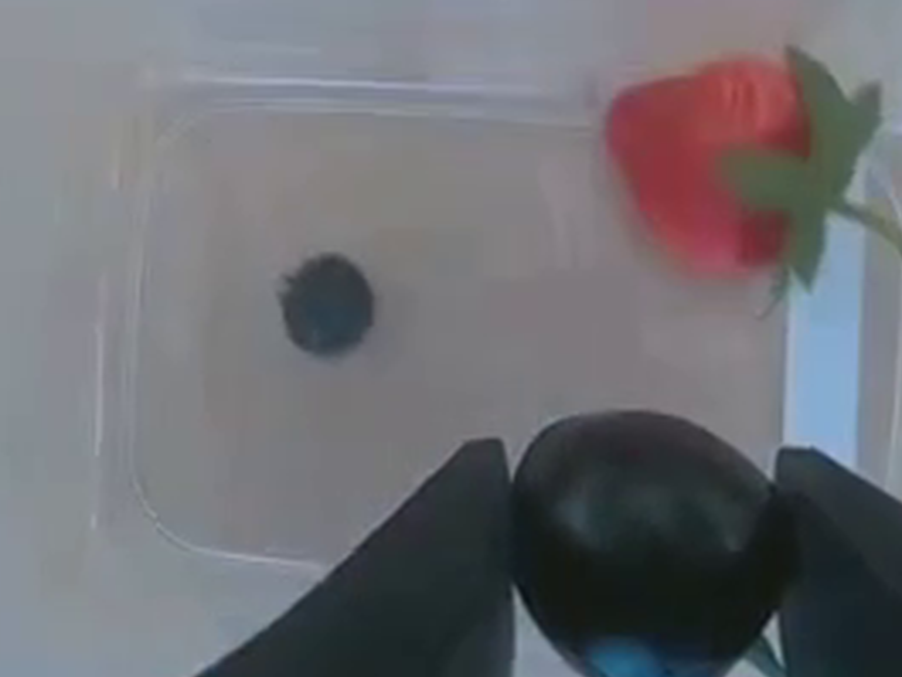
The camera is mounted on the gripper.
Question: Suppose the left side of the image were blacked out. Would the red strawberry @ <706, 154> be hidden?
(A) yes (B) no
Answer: B

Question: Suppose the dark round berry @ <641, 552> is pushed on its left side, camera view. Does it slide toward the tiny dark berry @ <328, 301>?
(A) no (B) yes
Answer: A

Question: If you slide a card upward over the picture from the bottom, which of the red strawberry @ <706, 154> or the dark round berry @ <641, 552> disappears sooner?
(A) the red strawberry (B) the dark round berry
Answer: B

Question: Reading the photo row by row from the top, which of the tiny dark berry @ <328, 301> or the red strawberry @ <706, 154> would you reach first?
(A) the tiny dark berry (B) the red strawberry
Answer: B

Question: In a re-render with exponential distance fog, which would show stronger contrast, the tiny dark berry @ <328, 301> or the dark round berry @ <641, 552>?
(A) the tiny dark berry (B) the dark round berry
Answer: B

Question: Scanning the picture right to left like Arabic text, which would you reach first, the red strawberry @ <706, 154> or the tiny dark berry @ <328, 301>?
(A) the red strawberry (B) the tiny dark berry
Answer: A

